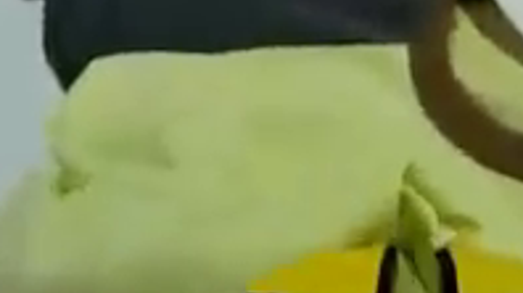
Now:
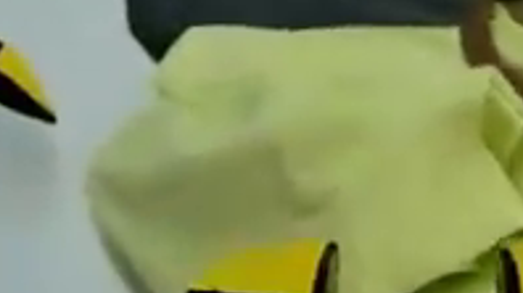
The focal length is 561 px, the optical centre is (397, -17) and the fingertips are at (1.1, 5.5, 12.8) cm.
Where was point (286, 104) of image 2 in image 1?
[200, 151]
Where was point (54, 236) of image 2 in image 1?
out of view
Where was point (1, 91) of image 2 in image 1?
out of view
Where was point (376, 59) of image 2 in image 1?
[308, 89]
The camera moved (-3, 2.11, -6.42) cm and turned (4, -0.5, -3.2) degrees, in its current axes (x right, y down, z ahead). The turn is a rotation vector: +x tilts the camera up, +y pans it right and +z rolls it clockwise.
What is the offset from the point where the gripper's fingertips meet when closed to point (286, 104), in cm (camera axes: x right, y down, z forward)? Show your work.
In image 1: (200, 151)
Lens distortion: too large to triangulate
Estimated depth: about 25.4 cm
Right of the camera: about -5.2 cm
Down from the camera: about 5.6 cm
Offset = (right, down, depth) - fingertips = (-5.2, 5.6, 25.4) - (1.1, 5.5, 12.8) = (-6.3, 0.1, 12.6) cm
Is that point where the fingertips would close? no
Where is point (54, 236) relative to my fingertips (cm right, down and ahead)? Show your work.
In image 1: out of view, so can't triangulate
Estimated depth: about 21.7 cm
Right of the camera: about -16.8 cm
Down from the camera: about 12.4 cm
Offset = (right, down, depth) - fingertips = (-16.8, 12.4, 21.7) - (1.1, 5.5, 12.8) = (-17.9, 6.9, 8.9) cm
Is that point where the fingertips would close? no
